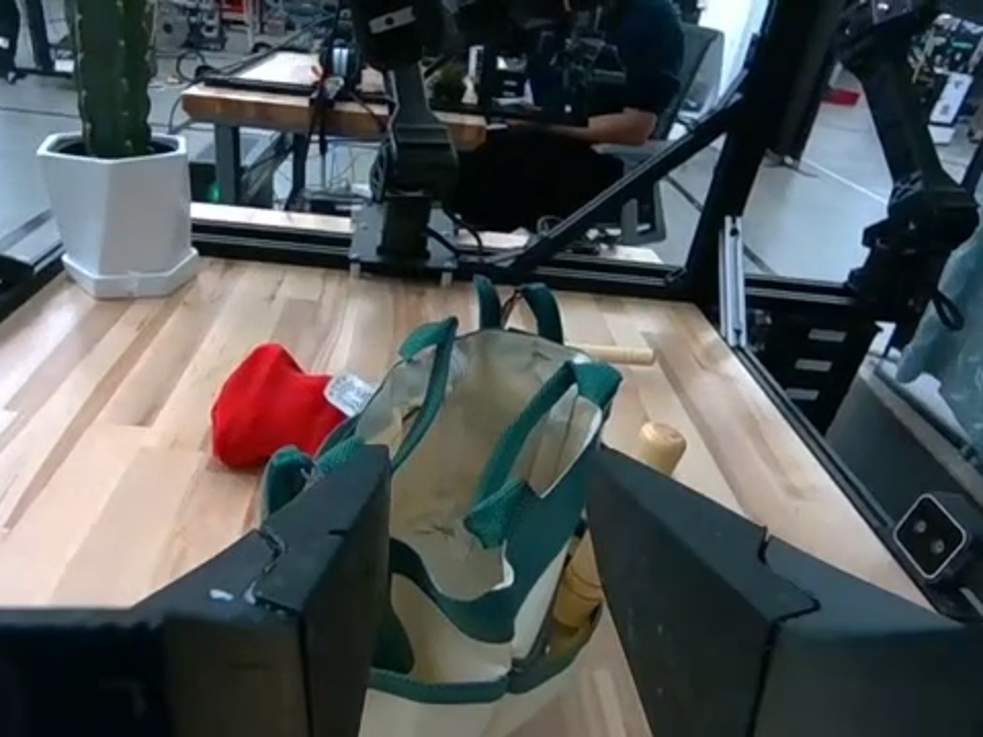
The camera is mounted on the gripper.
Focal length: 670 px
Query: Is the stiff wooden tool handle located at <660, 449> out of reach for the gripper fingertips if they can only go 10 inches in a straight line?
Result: Nope
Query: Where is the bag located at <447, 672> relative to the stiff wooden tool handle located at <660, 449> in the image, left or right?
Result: Left
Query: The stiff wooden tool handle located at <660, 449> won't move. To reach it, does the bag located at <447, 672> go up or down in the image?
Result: Up
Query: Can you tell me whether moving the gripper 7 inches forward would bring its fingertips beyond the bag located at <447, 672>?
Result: Yep
